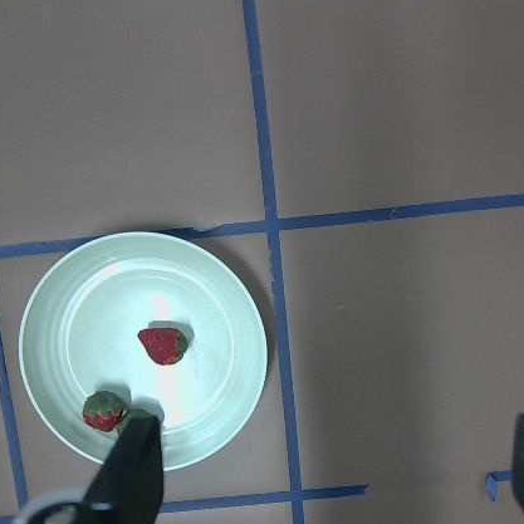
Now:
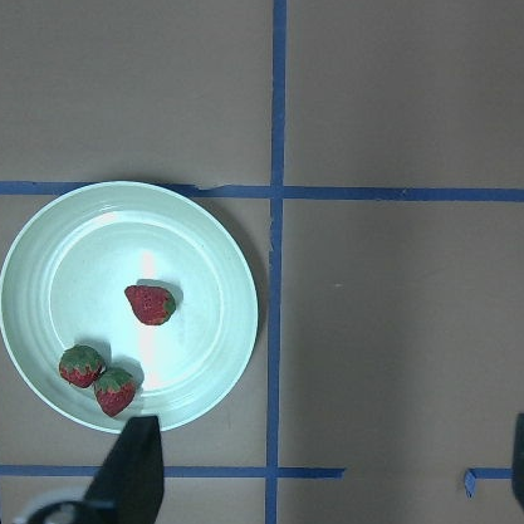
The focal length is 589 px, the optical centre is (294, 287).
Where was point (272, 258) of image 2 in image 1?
[274, 288]
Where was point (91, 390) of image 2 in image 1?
[114, 432]
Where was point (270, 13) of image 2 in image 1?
[247, 59]
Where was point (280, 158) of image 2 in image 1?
[272, 193]
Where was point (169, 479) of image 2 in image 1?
[196, 511]
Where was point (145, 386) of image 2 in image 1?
[166, 424]
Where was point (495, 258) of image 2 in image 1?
[489, 264]
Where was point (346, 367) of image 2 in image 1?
[357, 385]
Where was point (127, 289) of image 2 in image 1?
[140, 333]
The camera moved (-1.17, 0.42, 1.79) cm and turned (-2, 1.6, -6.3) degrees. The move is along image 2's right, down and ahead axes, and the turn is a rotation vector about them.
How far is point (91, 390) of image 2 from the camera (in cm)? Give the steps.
Same point in image 1: (114, 432)
Lens distortion: small
With the camera's turn undone = (114, 432) rotated by (2, -1.6, 6.3) degrees = (83, 390)
Shift in x = 83 - 91 = -8 px, too small to triangulate
Depth by eye ≈ 47.6 cm
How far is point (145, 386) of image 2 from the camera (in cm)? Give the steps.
Same point in image 1: (166, 424)
Lens distortion: small
With the camera's turn undone = (166, 424) rotated by (2, -1.6, 6.3) degrees = (136, 388)
Shift in x = 136 - 145 = -9 px, too small to triangulate
Depth by eye ≈ 47.9 cm
